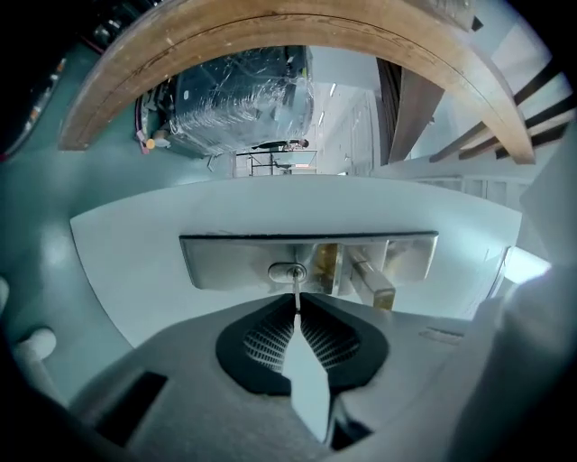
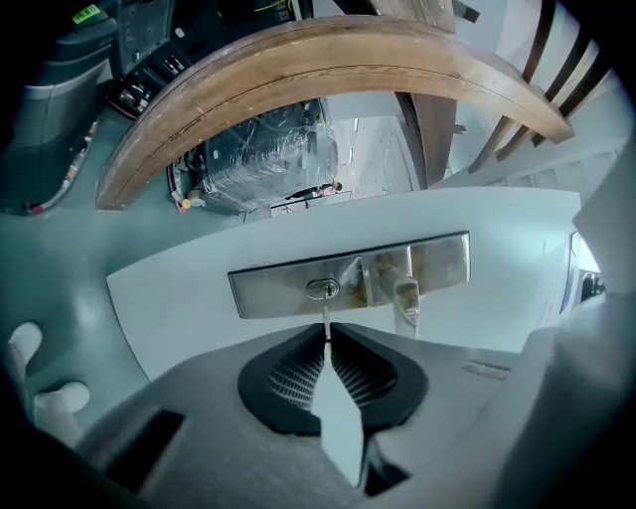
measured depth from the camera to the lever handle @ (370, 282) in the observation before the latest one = 11 centimetres
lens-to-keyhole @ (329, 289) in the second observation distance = 16 centimetres
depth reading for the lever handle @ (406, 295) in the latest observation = 12 centimetres
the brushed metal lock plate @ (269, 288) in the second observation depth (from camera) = 17 centimetres
